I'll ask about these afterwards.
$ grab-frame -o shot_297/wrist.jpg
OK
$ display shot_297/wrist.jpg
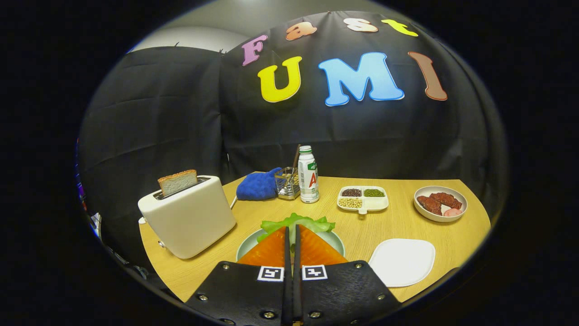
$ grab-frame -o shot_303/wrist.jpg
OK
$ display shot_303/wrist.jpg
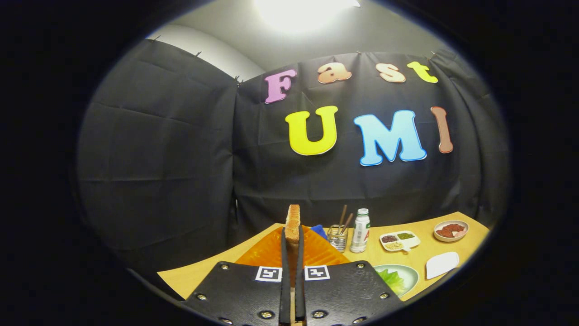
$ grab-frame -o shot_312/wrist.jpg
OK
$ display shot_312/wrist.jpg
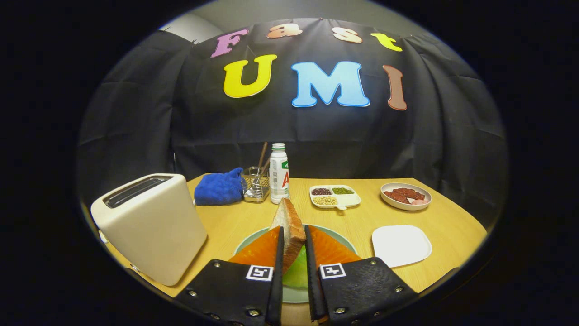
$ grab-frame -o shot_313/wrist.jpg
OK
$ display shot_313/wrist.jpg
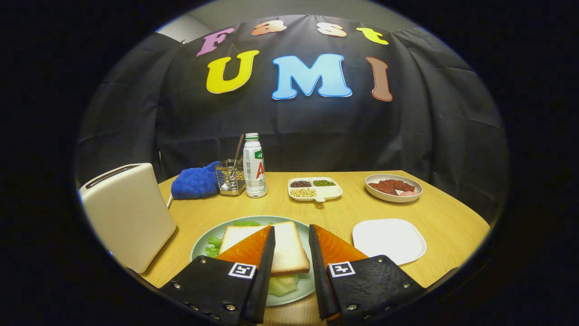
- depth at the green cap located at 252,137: 39 cm
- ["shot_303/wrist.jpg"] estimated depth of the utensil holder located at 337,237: 49 cm
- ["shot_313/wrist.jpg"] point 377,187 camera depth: 43 cm
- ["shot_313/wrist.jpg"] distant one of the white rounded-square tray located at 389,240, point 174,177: Point 174,177
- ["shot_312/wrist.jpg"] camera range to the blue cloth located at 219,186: 45 cm
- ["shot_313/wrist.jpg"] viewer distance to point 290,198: 43 cm
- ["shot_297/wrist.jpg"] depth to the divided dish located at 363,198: 43 cm
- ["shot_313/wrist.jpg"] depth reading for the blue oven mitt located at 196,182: 40 cm
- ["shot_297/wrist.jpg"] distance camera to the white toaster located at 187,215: 24 cm
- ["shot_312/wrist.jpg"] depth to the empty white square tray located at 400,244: 21 cm
